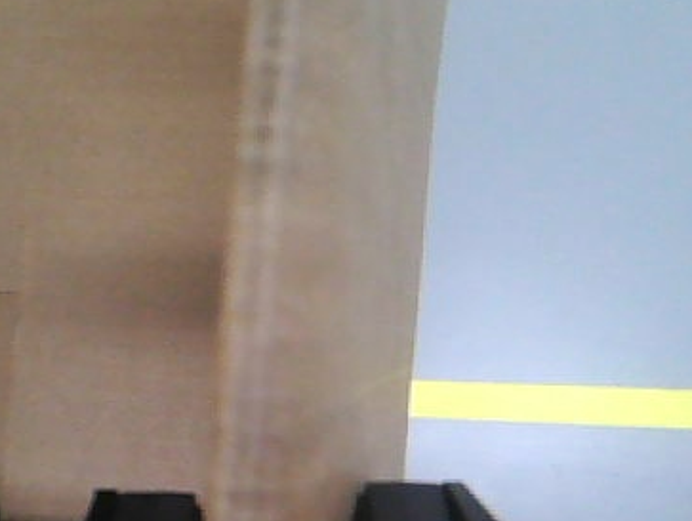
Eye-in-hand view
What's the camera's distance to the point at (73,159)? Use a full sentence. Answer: The distance between the camera and the point at (73,159) comes out to 33.0 centimeters.
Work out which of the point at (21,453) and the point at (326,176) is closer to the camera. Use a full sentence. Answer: Between the point at (21,453) and the point at (326,176), the one that comes first in depth is the point at (326,176).
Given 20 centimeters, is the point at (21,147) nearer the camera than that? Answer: No.
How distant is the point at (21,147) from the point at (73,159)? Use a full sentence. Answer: The direct distance between the point at (73,159) and the point at (21,147) works out to 2.1 centimeters.
